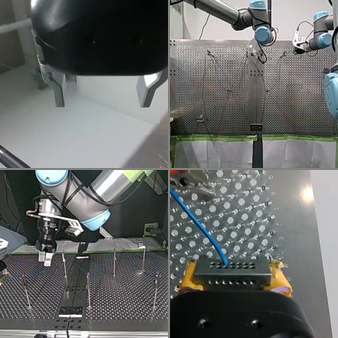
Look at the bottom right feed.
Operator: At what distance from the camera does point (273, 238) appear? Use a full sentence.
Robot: The distance between the lens and point (273, 238) is 323 mm.
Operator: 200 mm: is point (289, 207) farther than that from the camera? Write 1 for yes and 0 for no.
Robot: 1
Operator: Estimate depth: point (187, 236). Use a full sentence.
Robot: In camera coordinates, point (187, 236) has a depth of 292 mm.
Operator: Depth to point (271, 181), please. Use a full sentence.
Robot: In this image, the depth of point (271, 181) is roughly 305 mm.
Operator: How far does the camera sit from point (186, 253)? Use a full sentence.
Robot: The distance from the camera to point (186, 253) is 298 mm.
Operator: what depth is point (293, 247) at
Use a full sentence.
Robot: From the lens, point (293, 247) is about 326 mm away.
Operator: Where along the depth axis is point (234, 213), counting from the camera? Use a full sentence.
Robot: The camera sees point (234, 213) at a depth of 305 mm.
